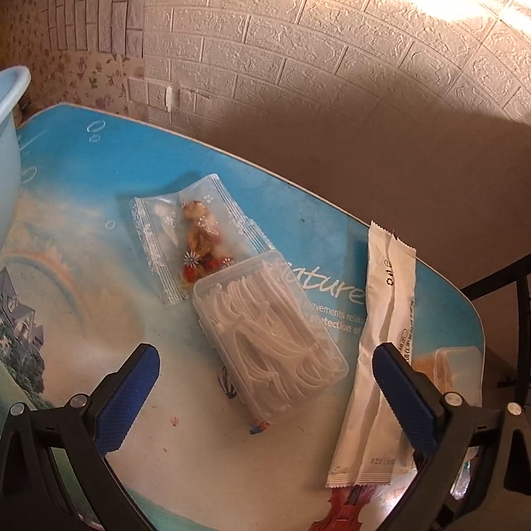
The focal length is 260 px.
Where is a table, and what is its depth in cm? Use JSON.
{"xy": [71, 247], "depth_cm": 13.2}
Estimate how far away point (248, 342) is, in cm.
12.2
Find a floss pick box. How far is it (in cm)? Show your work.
Location: (267, 335)
Edge pixels: (222, 361), (313, 307)
Size in pixels = sqrt((313 - 222)**2 + (361 - 307)**2) = 106 px
True size ~ 5.4 cm
Depth = focal length * true size / size in pixels = 260 * 5.4 / 106 = 13.2 cm
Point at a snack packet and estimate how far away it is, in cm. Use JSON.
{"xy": [192, 235], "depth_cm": 14.6}
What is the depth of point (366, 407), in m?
0.128
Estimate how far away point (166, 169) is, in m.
0.174
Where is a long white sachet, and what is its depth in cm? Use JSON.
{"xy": [369, 401], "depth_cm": 12.9}
